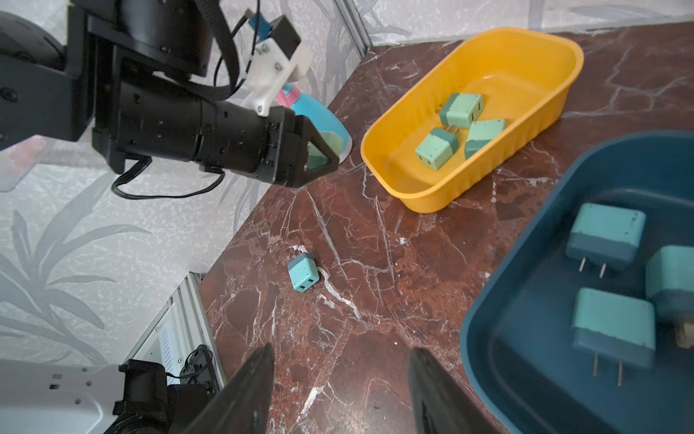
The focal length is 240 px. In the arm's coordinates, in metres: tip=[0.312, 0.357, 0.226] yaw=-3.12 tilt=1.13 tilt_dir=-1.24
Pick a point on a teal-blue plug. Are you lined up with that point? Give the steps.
Teal-blue plug: pixel (304, 276)
Spot straight below the gripper: (455, 377)
Error right in the picture ≈ -0.185 m
Error up in the picture ≈ 0.126 m
Picture right, in the arm's axes = (cos(yaw), sin(yaw)) = (cos(-3.12), sin(-3.12)) = (-1.000, -0.022)
Picture up, in the arm's axes = (-sin(yaw), cos(yaw)) = (0.022, -1.000)
Move = error right × picture right + error up × picture up = -0.185 × (-1.000, -0.022) + 0.126 × (0.022, -1.000) = (0.188, -0.122) m
New position = tip + move = (0.312, 0.357) + (0.188, -0.122) = (0.500, 0.235) m
Distance to move = √(0.188² + (-0.122)²) = 0.224 m
Lined up (within 0.02 m)? 0.224 ≥ 0.02, so no
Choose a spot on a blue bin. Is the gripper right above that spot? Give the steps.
Blue bin: pixel (533, 382)
Spot straight below the gripper: (455, 377)
Error right in the picture ≈ 0.065 m
Error up in the picture ≈ -0.003 m
Picture right, in the arm's axes = (cos(yaw), sin(yaw)) = (cos(-3.12), sin(-3.12)) = (-1.000, -0.022)
Picture up, in the arm's axes = (-sin(yaw), cos(yaw)) = (0.022, -1.000)
Move = error right × picture right + error up × picture up = 0.065 × (-1.000, -0.022) + (-0.003) × (0.022, -1.000) = (-0.065, 0.002) m
New position = tip + move = (0.312, 0.357) + (-0.065, 0.002) = (0.247, 0.359) m
Distance to move = √((-0.065)² + 0.002²) = 0.065 m
Lined up (within 0.02 m)? 0.065 ≥ 0.02, so no
